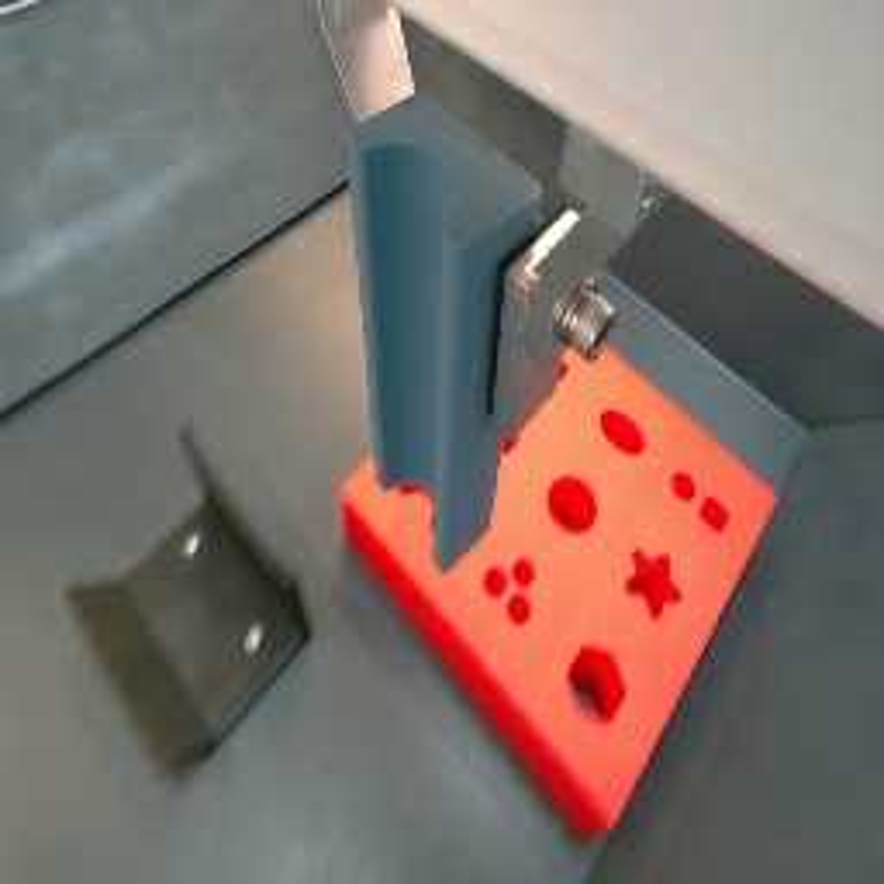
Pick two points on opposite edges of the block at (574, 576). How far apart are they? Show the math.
Actual size ≈ 24.5 cm
Edge pixels: (452, 672), (730, 456)
Size in the image = sqrt((730 - 452)^2 + (672 - 456)^2) = 352 px
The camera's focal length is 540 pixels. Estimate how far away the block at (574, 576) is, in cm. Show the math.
Depth = focal length * actual size / size in the image = 540 * 24.5 / 352 = 37.6 cm
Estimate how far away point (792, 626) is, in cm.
36.1
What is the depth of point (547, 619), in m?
0.345
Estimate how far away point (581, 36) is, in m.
0.075
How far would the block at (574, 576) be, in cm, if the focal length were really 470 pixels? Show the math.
Depth = focal length * actual size / size in the image = 470 * 24.5 / 352 = 32.7 cm
